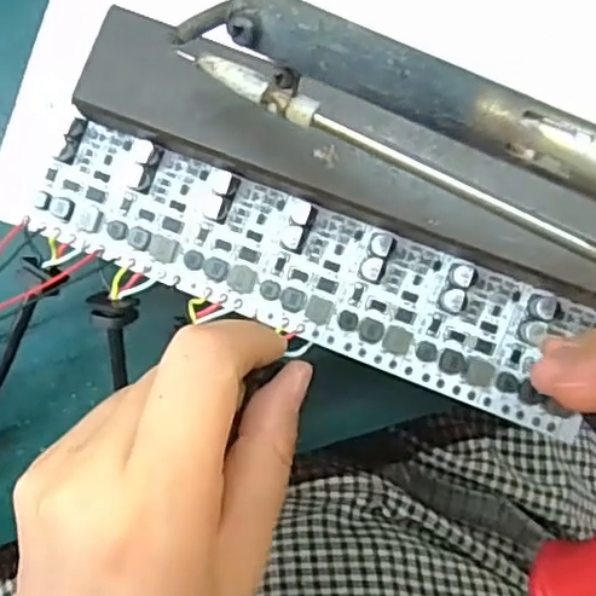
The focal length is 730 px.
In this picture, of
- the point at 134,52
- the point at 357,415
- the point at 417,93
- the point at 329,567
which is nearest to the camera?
the point at 417,93

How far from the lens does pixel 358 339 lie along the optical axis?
0.210 m

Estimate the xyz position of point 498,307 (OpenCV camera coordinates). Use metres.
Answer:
(0.057, 0.003, 0.210)

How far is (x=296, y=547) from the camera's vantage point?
0.317 meters

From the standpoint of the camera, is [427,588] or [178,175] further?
[427,588]

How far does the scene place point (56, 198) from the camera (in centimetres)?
20.6

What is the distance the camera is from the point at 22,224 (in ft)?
0.682

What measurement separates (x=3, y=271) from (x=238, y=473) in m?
0.090

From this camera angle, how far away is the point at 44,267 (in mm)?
207

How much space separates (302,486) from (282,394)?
0.156m

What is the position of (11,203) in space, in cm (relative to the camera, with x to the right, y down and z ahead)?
(-8.5, -2.8, 21.0)

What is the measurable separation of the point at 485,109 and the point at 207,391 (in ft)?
0.267

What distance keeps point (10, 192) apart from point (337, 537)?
0.204m

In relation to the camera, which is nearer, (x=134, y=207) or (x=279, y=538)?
(x=134, y=207)

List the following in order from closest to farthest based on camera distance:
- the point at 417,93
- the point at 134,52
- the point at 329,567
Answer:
the point at 417,93
the point at 134,52
the point at 329,567

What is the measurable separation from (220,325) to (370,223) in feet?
0.204

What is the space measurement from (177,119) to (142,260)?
4.2cm

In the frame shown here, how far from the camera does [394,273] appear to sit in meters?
0.210

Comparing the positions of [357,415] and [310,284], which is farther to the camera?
[357,415]

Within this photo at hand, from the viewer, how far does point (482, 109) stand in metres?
0.136

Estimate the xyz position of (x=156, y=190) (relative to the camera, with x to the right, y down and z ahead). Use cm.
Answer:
(-4.1, -3.1, 20.8)

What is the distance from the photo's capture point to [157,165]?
0.681ft

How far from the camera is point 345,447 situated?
372 mm
